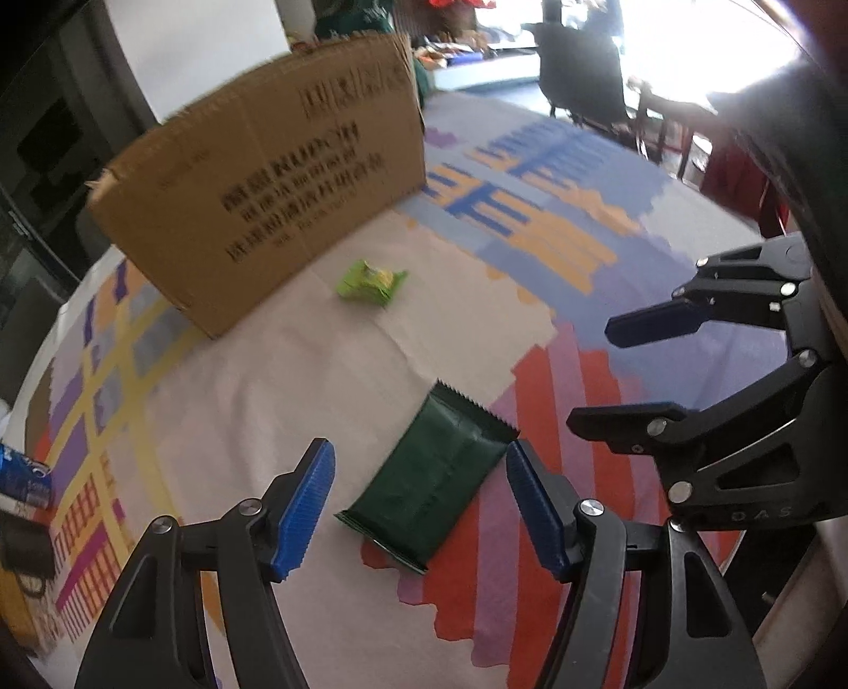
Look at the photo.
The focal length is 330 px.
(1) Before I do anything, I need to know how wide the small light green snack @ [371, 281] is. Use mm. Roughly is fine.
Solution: Approx. 23 millimetres.
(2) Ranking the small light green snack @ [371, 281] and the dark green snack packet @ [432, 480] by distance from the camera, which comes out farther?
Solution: The small light green snack.
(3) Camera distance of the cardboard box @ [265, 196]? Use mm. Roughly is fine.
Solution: Approx. 165 millimetres.
